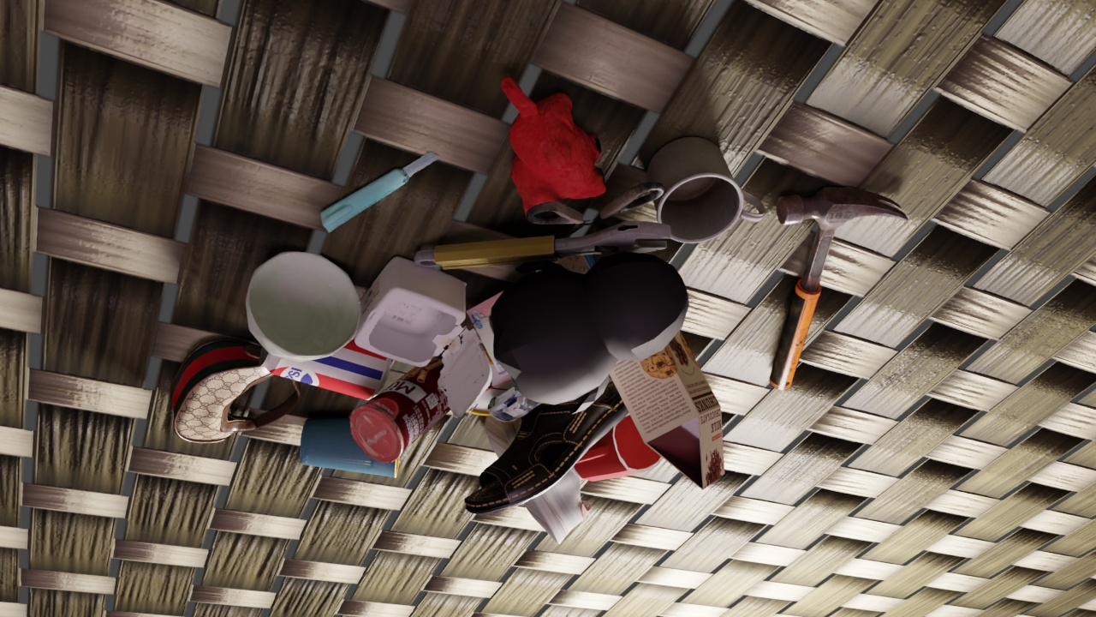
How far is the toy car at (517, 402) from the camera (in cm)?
93.7
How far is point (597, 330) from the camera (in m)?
0.69
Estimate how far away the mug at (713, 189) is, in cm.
77.6
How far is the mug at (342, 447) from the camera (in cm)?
101.4
